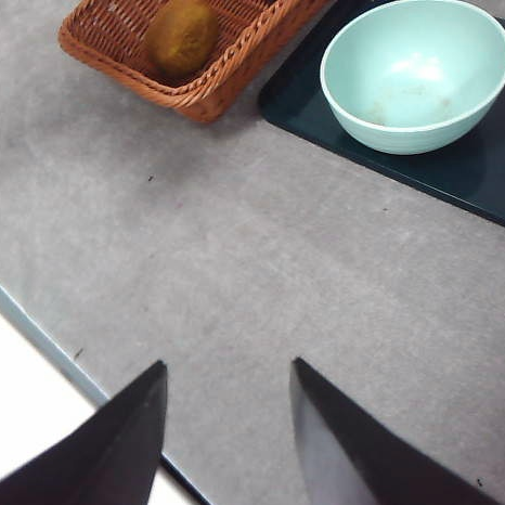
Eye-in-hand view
What's the image-vertical offset of the teal bowl at pixel 416,69 from the gripper's line in the wrist camera? Tell me briefly. -> Estimate: 0.071 m up.
Along the gripper's pointing direction, would the teal bowl at pixel 416,69 lie beyond a 0.39 m advance? True or false? -> False.
Can you tell me how I should move the hand, sideways, vertically and forward or back, to get to the dark tray at pixel 503,172? Tell me briefly. -> Travel 0.188 m right, 0.006 m up and 0.229 m forward.
State the lateral offset of the teal bowl at pixel 416,69 with respect to the gripper tips. Tell me briefly. -> Roughly 0.146 m right.
